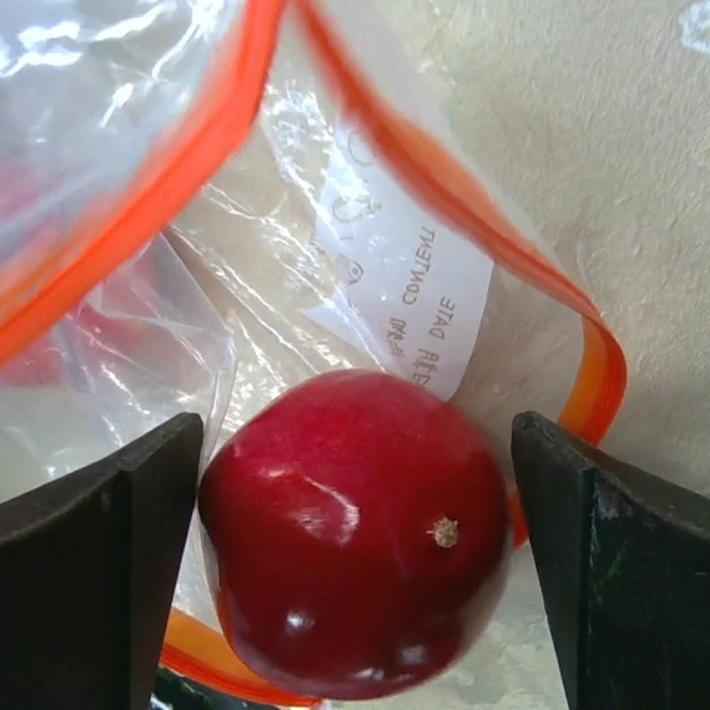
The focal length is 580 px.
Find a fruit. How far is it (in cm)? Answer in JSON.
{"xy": [357, 525], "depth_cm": 10.7}
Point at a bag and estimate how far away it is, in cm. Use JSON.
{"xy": [340, 240], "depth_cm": 17.7}
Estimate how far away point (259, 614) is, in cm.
11.1
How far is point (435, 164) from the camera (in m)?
0.156
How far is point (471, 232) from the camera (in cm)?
15.6
